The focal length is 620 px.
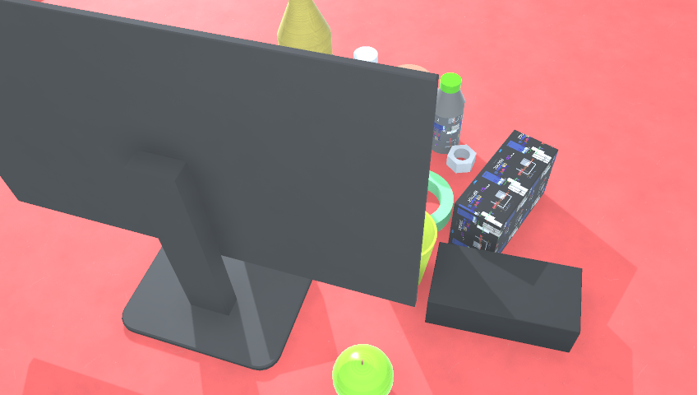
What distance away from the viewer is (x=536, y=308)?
73.2 cm

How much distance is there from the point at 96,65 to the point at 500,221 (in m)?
0.489

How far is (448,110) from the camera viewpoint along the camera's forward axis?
892 mm

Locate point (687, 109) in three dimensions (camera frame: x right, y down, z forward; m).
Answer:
(0.551, -0.142, 1.004)

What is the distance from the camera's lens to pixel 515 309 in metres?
0.732

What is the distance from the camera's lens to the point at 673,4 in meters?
1.179

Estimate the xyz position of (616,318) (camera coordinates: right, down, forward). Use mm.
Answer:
(338, 153, 780)

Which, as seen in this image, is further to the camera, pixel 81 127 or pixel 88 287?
pixel 88 287

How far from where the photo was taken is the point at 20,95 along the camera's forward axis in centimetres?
60.1

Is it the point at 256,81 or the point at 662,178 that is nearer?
the point at 256,81

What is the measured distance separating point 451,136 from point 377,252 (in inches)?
14.73

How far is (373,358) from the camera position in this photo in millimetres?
693

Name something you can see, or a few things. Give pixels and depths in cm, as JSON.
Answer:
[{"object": "monitor", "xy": [219, 166], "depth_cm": 58.6}, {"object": "box", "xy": [505, 297], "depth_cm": 74.3}, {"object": "bottle", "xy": [448, 113], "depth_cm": 89.6}]

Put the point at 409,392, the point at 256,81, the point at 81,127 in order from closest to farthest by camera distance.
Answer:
the point at 256,81, the point at 81,127, the point at 409,392

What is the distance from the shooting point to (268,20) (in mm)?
1195

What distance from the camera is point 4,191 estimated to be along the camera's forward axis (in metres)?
0.950

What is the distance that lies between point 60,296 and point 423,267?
19.20 inches

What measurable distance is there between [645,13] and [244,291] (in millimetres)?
912
